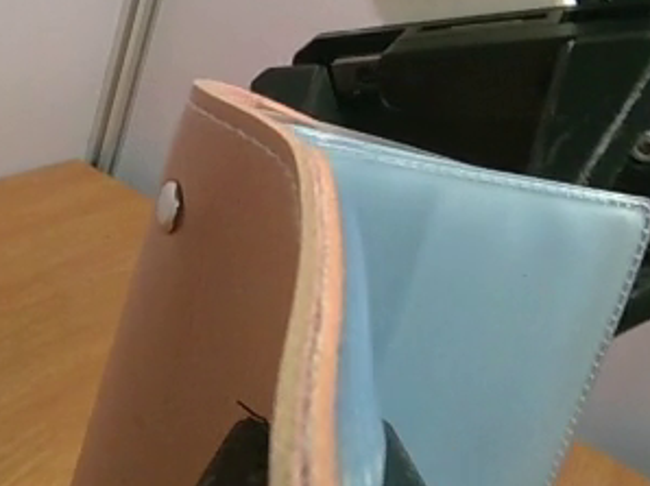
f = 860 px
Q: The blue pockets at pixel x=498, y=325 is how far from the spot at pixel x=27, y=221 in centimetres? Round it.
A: 76 cm
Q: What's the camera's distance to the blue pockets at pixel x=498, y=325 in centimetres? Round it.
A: 12 cm
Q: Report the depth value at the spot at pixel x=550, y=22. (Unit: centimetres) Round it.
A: 19 cm
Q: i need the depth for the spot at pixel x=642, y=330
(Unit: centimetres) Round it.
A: 80 cm
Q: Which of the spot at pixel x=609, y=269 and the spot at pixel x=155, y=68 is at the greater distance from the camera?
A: The spot at pixel x=155, y=68
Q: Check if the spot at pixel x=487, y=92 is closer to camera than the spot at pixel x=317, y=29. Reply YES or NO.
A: YES
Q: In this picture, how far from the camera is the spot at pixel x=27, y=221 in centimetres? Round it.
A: 81 cm
